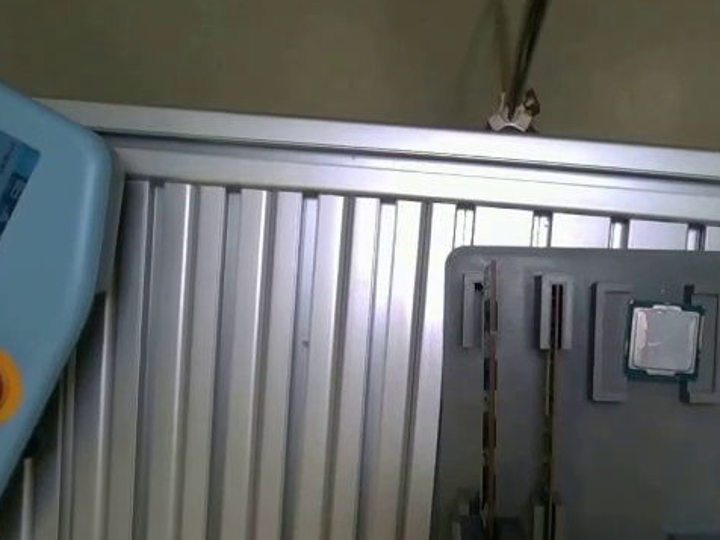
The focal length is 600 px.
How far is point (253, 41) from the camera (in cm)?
96.0
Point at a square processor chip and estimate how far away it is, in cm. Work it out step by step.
Position in the image: (663, 330)
Edges: (660, 378), (666, 304)
Apparent size = √((666 − 660)² + (378 − 304)²) = 74 px
Real size ≈ 3.6 cm
Distance = focal length × real size / apparent size = 600 × 3.6 / 74 = 29.2 cm
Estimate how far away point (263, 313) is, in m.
0.306
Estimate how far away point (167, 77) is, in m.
0.958
